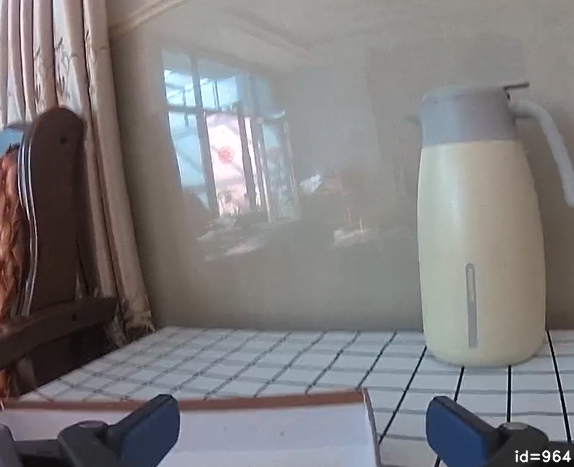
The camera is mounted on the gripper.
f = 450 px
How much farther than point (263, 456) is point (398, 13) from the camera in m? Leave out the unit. 0.234
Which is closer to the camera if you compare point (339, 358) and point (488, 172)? point (488, 172)
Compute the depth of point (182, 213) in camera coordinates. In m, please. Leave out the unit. 0.719
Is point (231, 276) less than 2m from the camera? Yes.
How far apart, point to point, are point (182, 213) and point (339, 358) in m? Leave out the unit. 0.369
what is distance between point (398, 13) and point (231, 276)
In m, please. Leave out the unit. 0.449
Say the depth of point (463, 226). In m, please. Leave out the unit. 0.391
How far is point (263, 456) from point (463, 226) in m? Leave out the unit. 0.263
